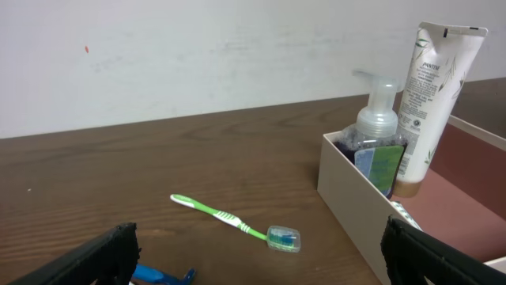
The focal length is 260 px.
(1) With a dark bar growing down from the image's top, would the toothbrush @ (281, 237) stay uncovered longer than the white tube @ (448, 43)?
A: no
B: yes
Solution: B
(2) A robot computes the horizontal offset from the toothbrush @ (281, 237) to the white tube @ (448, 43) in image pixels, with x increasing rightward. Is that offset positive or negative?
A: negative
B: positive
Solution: B
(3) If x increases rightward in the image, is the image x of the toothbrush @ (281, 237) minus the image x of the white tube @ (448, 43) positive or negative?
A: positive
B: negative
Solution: B
